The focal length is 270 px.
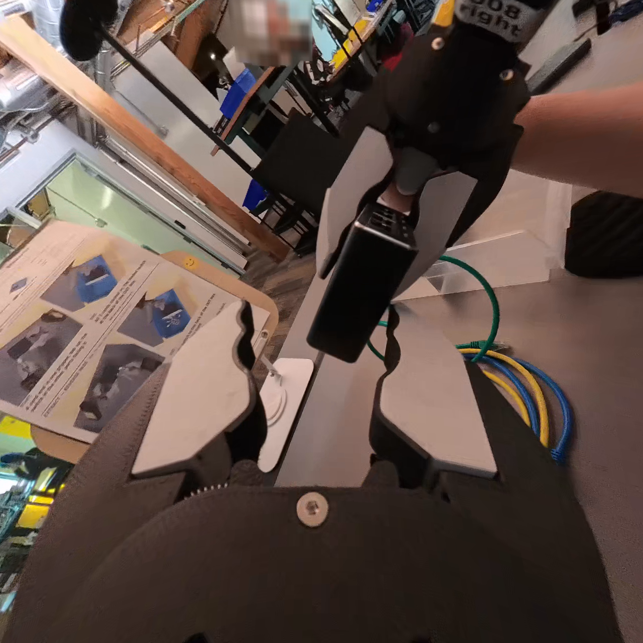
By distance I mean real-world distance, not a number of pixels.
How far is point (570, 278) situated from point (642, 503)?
0.220m

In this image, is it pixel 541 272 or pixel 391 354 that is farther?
pixel 541 272

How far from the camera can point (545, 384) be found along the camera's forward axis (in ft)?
0.901

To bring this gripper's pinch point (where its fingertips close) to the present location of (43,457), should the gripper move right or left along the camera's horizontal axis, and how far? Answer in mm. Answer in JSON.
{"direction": "left", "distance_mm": 4131}

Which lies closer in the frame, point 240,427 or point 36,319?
point 240,427

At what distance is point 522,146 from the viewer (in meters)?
0.211

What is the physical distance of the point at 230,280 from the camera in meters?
0.494

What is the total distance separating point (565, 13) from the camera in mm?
645

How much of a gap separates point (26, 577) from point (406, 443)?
74 millimetres

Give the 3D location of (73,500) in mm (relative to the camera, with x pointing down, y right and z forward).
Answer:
(36, -50, 55)

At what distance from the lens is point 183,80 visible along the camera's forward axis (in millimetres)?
4628

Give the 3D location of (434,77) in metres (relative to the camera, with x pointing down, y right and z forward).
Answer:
(-0.135, 0.062, 0.149)

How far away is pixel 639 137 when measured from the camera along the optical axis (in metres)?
0.188

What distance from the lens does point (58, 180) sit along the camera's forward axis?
3665 millimetres

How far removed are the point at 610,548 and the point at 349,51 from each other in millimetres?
4685

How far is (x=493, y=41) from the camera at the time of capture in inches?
5.54

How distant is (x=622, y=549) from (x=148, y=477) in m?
0.312

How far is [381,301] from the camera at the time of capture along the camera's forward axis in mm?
114

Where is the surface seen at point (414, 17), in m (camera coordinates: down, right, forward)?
(-4.914, 1.497, 4.362)

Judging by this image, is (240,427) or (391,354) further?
(391,354)

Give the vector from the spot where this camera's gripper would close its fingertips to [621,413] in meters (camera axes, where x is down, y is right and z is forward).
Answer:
(0.086, 0.252, 0.083)

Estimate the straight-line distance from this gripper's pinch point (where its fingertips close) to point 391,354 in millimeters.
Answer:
56

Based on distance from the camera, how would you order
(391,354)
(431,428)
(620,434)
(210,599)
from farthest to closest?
1. (620,434)
2. (391,354)
3. (431,428)
4. (210,599)

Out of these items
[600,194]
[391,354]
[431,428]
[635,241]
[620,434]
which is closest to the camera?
[431,428]

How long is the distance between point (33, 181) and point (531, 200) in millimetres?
4463

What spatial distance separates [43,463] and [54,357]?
18.225ft

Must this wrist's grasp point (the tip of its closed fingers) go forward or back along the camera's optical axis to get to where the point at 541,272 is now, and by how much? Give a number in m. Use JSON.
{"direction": "forward", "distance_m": 0.168}
